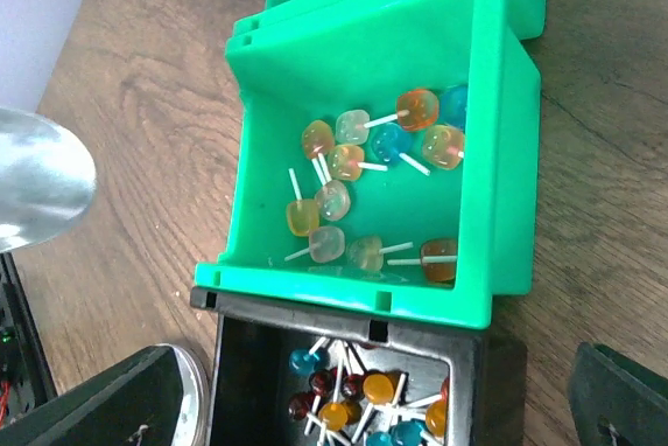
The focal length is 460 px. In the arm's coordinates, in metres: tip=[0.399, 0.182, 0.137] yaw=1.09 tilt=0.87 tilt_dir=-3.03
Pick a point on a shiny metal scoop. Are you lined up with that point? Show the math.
Shiny metal scoop: at (44, 164)
Going straight down, the gripper lands at: (458, 358)
Gap right in the image ≈ -0.133 m
Gap up in the image ≈ 0.066 m
Image right, in the arm's axes = (cos(yaw), sin(yaw)) = (cos(1.09), sin(1.09)) = (0.462, 0.887)
Image up, in the arm's axes = (-sin(yaw), cos(yaw)) = (-0.887, 0.462)
Move = gap right × image right + gap up × image up = -0.133 × (0.462, 0.887) + 0.066 × (-0.887, 0.462) = (-0.120, -0.087) m
Target = tip + move = (0.399, 0.182) + (-0.120, -0.087) = (0.279, 0.095) m
Length of the move = √((-0.120)² + (-0.087)²) = 0.148 m
Lined up (within 0.02 m)? 0.148 ≥ 0.02, so no
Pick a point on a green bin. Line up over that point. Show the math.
Green bin: at (433, 29)
Going straight down, the gripper lands at: (458, 358)
Gap right in the image ≈ -0.013 m
Gap up in the image ≈ 0.123 m
Image right, in the arm's axes = (cos(yaw), sin(yaw)) = (cos(1.09), sin(1.09)) = (0.462, 0.887)
Image up, in the arm's axes = (-sin(yaw), cos(yaw)) = (-0.887, 0.462)
Move = gap right × image right + gap up × image up = -0.013 × (0.462, 0.887) + 0.123 × (-0.887, 0.462) = (-0.115, 0.045) m
Target = tip + move = (0.399, 0.182) + (-0.115, 0.045) = (0.284, 0.227) m
Length of the move = √((-0.115)² + 0.045²) = 0.123 m
Lined up already (within 0.02 m)? 0.123 ≥ 0.02, so no
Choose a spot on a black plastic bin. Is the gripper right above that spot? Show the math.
Black plastic bin: at (251, 434)
Going straight down, the gripper lands at: (458, 358)
Gap right in the image ≈ -0.156 m
Gap up in the image ≈ -0.052 m
Image right, in the arm's axes = (cos(yaw), sin(yaw)) = (cos(1.09), sin(1.09)) = (0.462, 0.887)
Image up, in the arm's axes = (-sin(yaw), cos(yaw)) = (-0.887, 0.462)
Move = gap right × image right + gap up × image up = -0.156 × (0.462, 0.887) + (-0.052) × (-0.887, 0.462) = (-0.026, -0.162) m
Target = tip + move = (0.399, 0.182) + (-0.026, -0.162) = (0.373, 0.020) m
Length of the move = √((-0.026)² + (-0.162)²) = 0.164 m
Lined up (within 0.02 m)? 0.164 ≥ 0.02, so no
